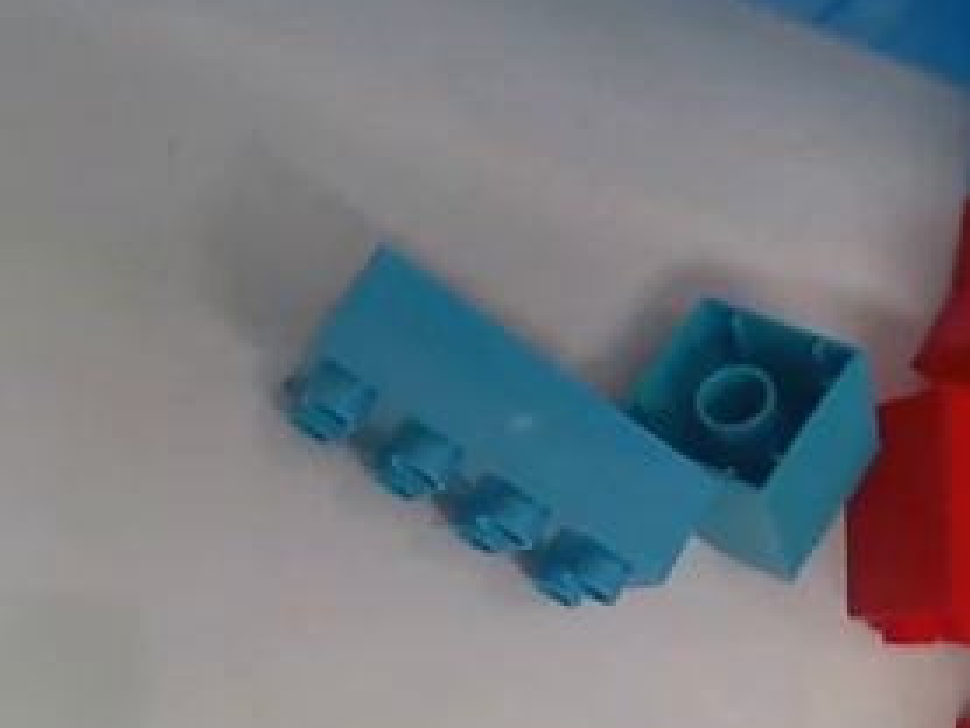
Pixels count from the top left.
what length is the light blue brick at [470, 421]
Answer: Best guess, 6.3 centimeters.
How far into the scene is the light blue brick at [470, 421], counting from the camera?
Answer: Roughly 20.1 centimeters from the viewpoint.
